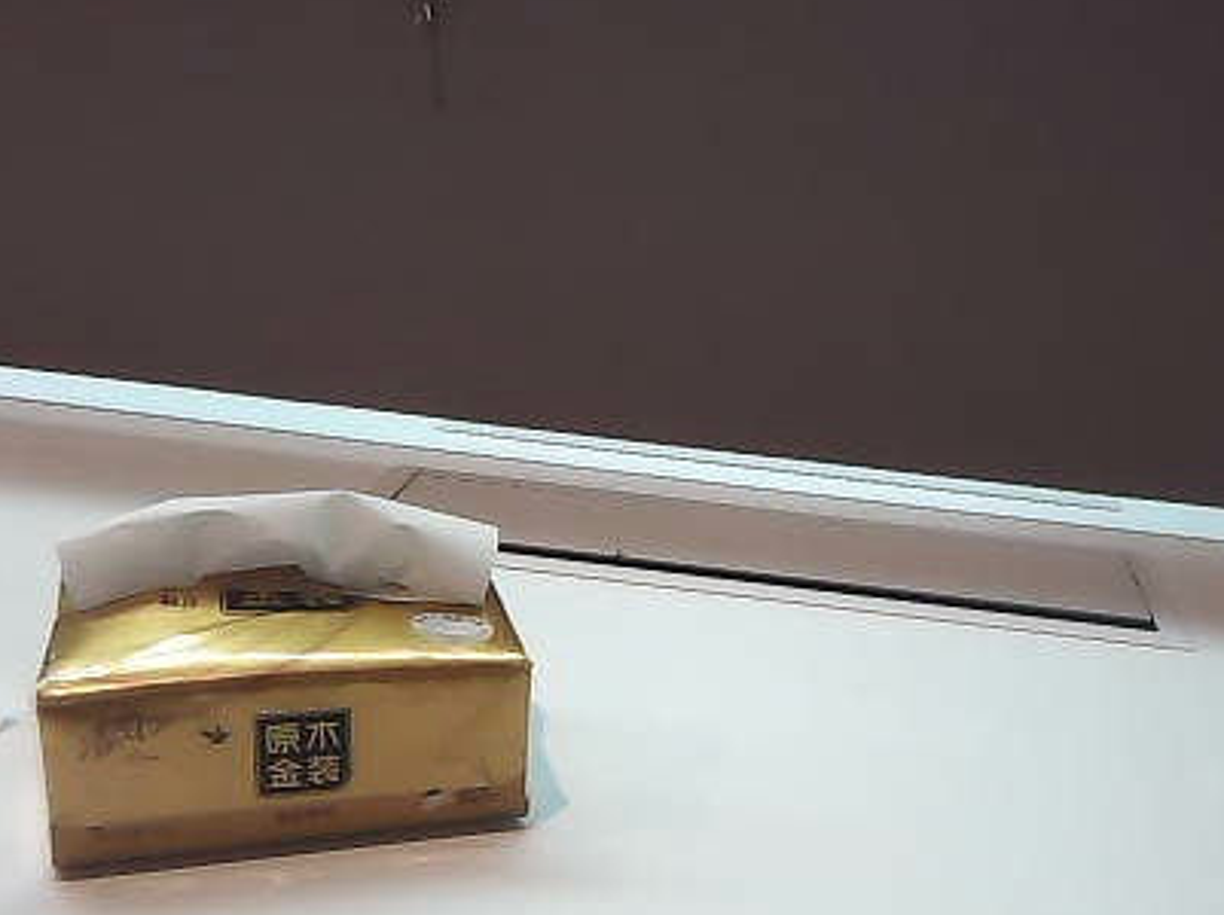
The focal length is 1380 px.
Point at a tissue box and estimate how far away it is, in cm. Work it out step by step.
Pixel: (236, 715)
Edge pixels: (266, 572), (303, 847)
Span in the image = sqrt((303 - 266)^2 + (847 - 572)^2) = 277 px
Real span: about 8.4 cm
Distance from the camera = focal length * real span / span in the image = 1380 * 8.4 / 277 = 41.8 cm
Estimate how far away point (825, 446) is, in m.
0.736
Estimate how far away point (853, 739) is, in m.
0.511
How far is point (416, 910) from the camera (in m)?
0.394
